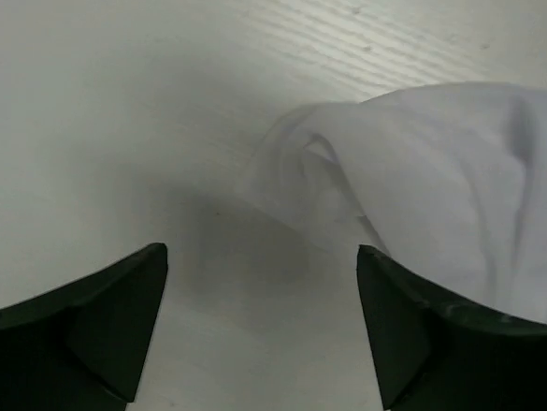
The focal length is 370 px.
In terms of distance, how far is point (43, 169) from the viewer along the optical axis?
232 millimetres

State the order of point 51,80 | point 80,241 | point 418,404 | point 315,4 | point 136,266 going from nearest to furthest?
point 418,404, point 136,266, point 315,4, point 51,80, point 80,241

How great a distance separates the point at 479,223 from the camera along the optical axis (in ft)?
0.71

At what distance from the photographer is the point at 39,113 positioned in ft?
0.73

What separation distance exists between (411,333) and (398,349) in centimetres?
1.2

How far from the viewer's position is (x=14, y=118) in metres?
0.22

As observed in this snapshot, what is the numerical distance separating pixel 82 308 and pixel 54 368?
0.047 ft

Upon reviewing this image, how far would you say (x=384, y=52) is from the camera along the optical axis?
0.643 feet

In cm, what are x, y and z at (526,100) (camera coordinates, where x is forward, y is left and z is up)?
(19.6, -13.6, 5.6)

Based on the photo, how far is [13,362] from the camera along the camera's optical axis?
0.210 ft

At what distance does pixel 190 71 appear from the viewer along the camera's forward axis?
0.21m

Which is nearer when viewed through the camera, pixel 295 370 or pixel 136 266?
pixel 136 266

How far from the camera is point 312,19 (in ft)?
0.64

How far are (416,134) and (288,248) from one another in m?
0.10

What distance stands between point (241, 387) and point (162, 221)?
0.453 feet

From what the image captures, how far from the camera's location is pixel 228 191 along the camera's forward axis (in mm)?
226

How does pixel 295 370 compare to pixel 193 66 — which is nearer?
pixel 193 66

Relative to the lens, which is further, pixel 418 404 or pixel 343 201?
pixel 343 201

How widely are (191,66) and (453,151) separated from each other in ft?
0.51

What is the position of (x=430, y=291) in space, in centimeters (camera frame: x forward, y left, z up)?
(9.4, -4.1, -2.2)

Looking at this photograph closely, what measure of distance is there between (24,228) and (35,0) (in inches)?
5.56

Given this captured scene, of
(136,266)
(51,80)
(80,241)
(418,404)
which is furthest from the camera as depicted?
(80,241)

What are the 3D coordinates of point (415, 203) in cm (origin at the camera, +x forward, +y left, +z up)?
(21.8, -8.5, 0.1)
